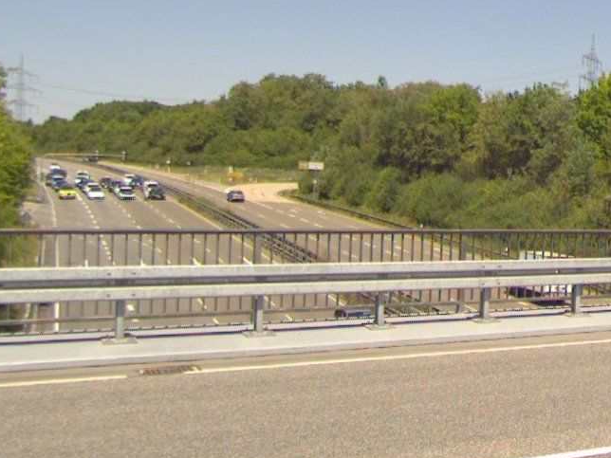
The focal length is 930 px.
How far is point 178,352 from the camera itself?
901 cm

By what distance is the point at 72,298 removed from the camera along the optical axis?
9.91 meters

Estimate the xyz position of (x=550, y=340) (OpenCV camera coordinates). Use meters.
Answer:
(2.47, 1.10, 9.23)

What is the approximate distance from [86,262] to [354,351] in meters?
2.60

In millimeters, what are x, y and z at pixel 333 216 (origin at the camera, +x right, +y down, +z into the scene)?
(342, -135, 10681)

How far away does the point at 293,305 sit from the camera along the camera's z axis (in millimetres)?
10699

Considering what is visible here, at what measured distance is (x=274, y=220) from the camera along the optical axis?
1047cm

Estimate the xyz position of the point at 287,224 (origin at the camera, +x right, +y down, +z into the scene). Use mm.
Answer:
(-148, -52, 10595)

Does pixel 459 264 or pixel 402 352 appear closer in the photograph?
pixel 402 352

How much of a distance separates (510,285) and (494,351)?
9.72ft

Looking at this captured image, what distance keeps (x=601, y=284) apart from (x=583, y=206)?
66.2 meters

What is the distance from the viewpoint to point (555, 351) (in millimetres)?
8527

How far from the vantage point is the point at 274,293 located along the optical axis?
34.8ft

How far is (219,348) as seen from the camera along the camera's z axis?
29.8 feet

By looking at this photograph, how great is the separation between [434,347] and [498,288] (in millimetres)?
2755

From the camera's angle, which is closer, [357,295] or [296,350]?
[296,350]

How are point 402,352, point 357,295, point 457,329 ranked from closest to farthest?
point 402,352, point 457,329, point 357,295

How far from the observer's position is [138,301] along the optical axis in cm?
1009

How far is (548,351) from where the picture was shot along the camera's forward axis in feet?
28.2

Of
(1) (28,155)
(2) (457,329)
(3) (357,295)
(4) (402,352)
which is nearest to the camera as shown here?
(4) (402,352)

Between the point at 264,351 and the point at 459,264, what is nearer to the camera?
the point at 264,351

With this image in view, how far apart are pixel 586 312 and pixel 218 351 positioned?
174 inches

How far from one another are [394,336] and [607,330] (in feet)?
7.78
